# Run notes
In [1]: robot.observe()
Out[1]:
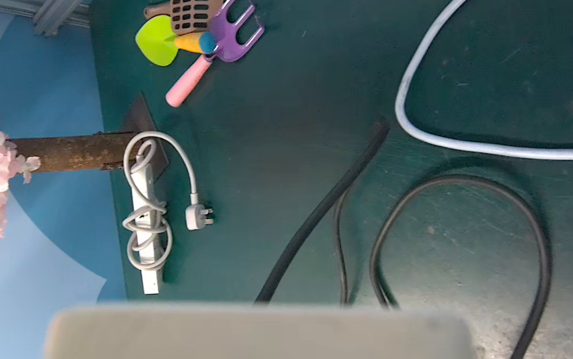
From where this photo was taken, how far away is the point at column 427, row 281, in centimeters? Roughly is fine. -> It's roughly 35 cm from the lens.
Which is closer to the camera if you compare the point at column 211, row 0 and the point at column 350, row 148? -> The point at column 350, row 148, it seems.
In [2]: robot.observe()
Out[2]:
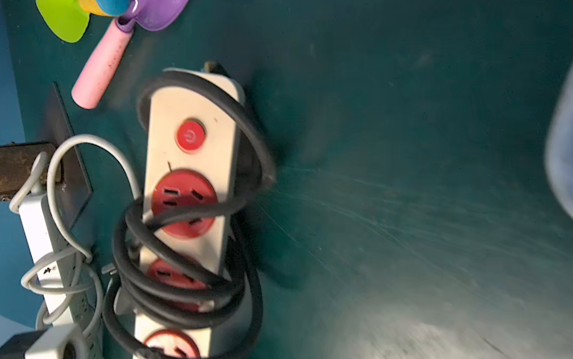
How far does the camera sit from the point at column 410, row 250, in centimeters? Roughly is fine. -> The depth is 17 cm.
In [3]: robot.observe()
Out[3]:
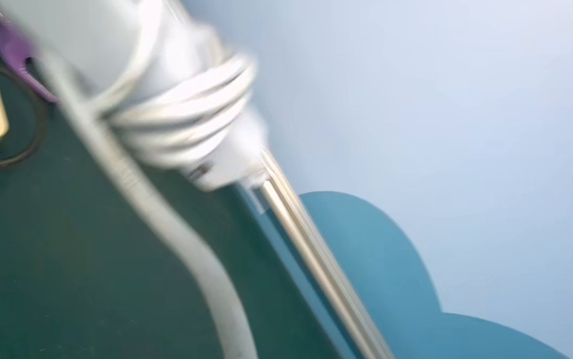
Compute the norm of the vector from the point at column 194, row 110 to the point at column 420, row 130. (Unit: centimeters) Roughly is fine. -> About 37 cm, straight-line.
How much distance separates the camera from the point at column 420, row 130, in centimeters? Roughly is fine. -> The point at column 420, row 130 sits about 47 cm away.
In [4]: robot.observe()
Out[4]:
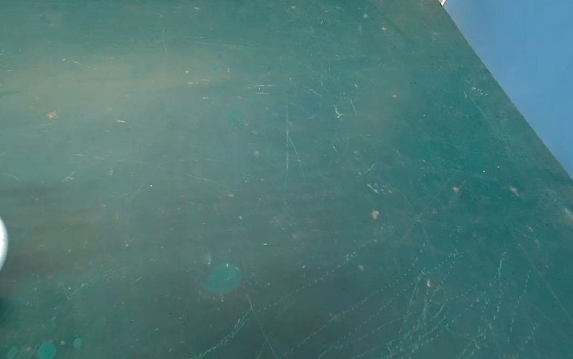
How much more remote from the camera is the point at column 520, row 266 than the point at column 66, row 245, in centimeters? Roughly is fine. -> by 4 cm
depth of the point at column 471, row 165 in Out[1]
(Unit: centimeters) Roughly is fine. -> Approximately 32 cm.
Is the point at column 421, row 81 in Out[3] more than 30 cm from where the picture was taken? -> Yep.
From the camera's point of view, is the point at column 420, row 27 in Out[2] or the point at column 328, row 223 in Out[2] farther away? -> Farther: the point at column 328, row 223 in Out[2]
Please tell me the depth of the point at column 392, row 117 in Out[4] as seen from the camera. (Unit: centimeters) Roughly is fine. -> Looks like 28 cm.
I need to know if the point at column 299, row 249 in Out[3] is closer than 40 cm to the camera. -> Nope.
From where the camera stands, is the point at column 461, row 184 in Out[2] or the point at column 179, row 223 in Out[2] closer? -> Looks like the point at column 461, row 184 in Out[2].
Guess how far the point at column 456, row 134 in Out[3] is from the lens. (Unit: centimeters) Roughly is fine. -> About 46 cm from the camera.
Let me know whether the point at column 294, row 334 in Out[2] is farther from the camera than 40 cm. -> Nope.
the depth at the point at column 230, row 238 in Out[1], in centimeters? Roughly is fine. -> Depth: 52 cm.
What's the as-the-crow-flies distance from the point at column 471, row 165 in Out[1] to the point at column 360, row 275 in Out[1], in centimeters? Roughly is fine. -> Around 15 cm.
